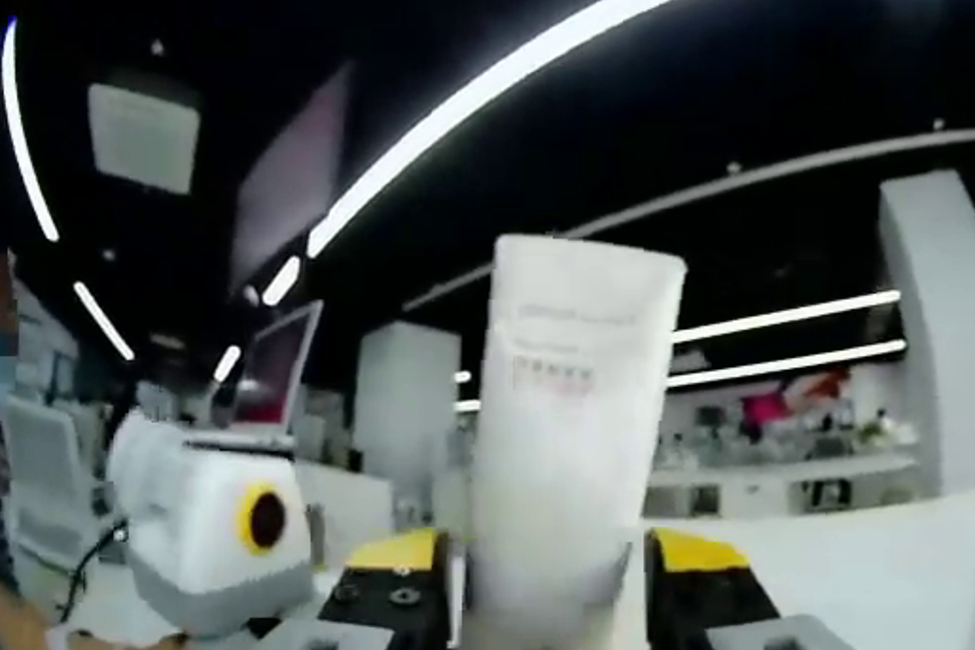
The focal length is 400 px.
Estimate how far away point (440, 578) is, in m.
0.078
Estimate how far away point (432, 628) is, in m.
0.061
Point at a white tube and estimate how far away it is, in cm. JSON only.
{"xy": [584, 311], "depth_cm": 8.9}
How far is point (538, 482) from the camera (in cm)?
8.8
